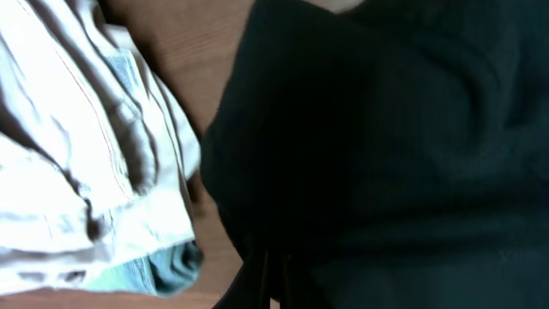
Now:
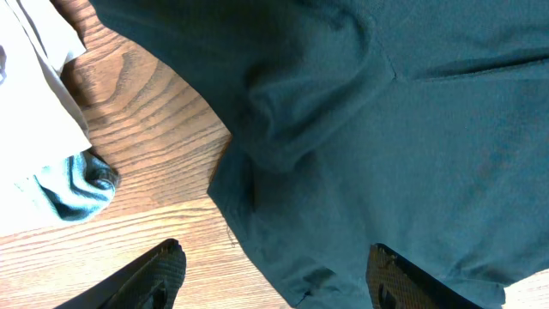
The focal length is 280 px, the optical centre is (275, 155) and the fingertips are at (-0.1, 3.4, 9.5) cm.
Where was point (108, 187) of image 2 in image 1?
[195, 268]
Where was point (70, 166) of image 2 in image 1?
[173, 248]
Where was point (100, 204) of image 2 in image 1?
[185, 283]
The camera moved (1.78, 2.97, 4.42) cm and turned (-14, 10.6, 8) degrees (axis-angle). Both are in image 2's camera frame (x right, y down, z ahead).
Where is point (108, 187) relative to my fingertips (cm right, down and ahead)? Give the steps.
Same point in image 1: (195, 268)
Lens distortion: small
Without the rotation = (195, 268) rotated by (14, -10.6, -8) degrees = (156, 212)
Shift in x = 156 - 108 = 48 px
Pixels from centre = 156 - 275 = -119 px
Depth = (focal length × move right - pixels from centre × move ahead) / shift = (280 × 1.78 - (-119) × 4.42) / 48 = (498.4 - (-525.98)) / 48 = 1024.38 / 48 = 21.3 cm
Right of the camera ≈ -12.9 cm
Down from the camera ≈ 2.5 cm
Offset = (right, down, depth) - fingertips = (-12.9, 2.5, 21.3) - (-0.1, 3.4, 9.5) = (-12.8, -0.9, 11.8) cm
Would closing now pinch that exact spot? no
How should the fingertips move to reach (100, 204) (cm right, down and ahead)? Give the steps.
Same point in image 1: (185, 283)
Lens distortion: small
Without the rotation = (185, 283) rotated by (14, -10.6, -8) degrees = (149, 228)
Shift in x = 149 - 100 = 49 px
Pixels from centre = 149 - 275 = -126 px
Depth = (focal length × move right - pixels from centre × move ahead) / shift = (280 × 1.78 - (-126) × 4.42) / 49 = (498.4 - (-556.92)) / 49 = 1055.32 / 49 = 21.5 cm
Right of the camera ≈ -13.6 cm
Down from the camera ≈ 3.9 cm
Offset = (right, down, depth) - fingertips = (-13.6, 3.9, 21.5) - (-0.1, 3.4, 9.5) = (-13.5, 0.5, 12.0) cm
Would closing now pinch that exact spot? no
